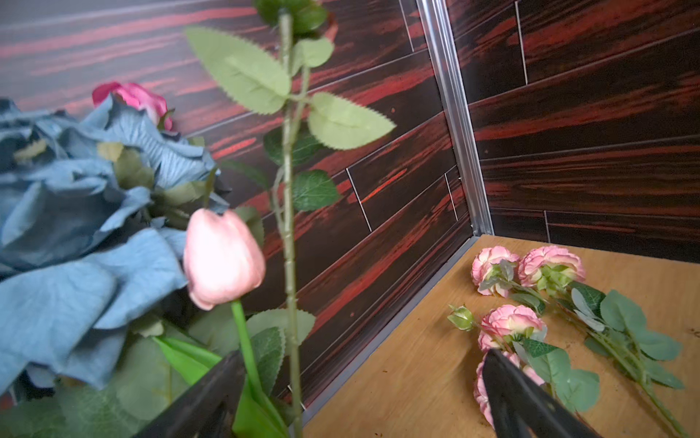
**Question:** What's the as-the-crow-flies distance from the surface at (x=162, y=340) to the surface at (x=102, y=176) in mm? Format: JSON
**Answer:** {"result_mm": 72}

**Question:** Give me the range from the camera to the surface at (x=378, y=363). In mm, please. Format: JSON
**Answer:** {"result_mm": 377}

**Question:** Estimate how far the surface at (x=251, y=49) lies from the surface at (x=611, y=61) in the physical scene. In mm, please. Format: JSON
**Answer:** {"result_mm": 449}

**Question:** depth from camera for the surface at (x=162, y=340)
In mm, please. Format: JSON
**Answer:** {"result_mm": 105}

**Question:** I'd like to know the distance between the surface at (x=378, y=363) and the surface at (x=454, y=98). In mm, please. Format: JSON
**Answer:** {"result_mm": 463}

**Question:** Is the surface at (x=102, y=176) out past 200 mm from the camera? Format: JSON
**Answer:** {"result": false}

